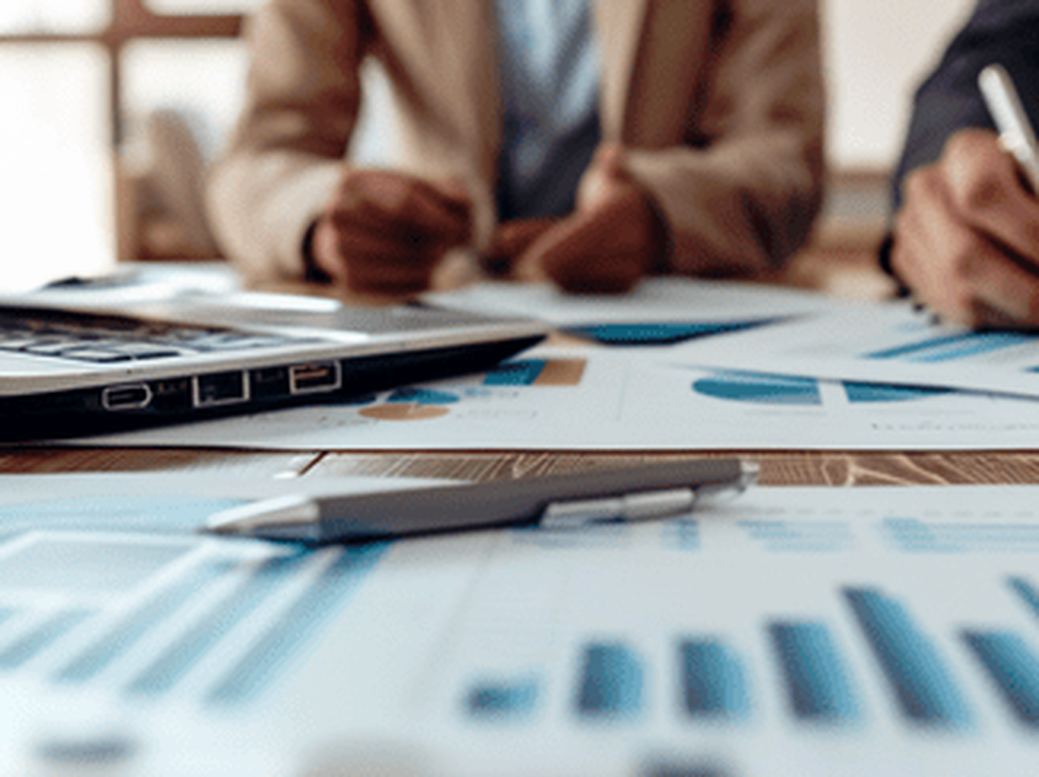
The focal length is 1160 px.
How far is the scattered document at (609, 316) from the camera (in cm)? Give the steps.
Endpoints: (441, 306), (824, 295)
True span ≈ 22.0 cm
Span in pixels = sqrt((824 - 441)^2 + (306 - 295)^2) = 383 px
Depth = focal length * true span / span in pixels = 1160 * 22.0 / 383 = 66.6 cm
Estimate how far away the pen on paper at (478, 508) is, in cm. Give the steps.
Endpoints: (206, 532), (754, 476)
True span ≈ 11.7 cm
Span in pixels = sqrt((754 - 206)^2 + (532 - 476)^2) = 551 px
Depth = focal length * true span / span in pixels = 1160 * 11.7 / 551 = 24.6 cm
